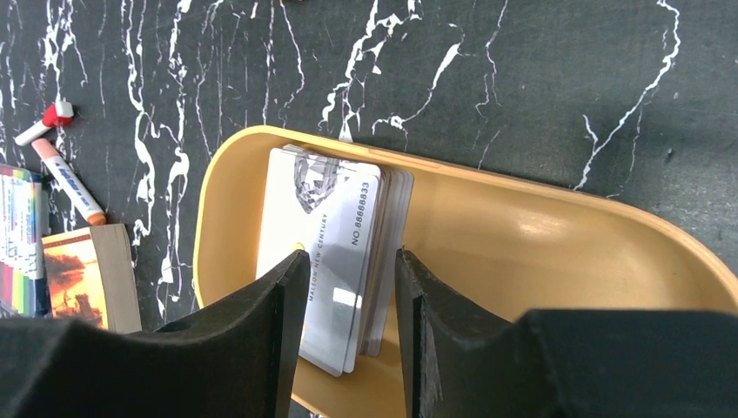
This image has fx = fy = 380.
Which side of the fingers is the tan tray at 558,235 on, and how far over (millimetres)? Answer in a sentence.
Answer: The sideways correction needed to align the end effector with the tan tray at 558,235 is 73 millimeters right.
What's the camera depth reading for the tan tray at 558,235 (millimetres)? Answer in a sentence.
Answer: The range from the camera to the tan tray at 558,235 is 131 millimeters.
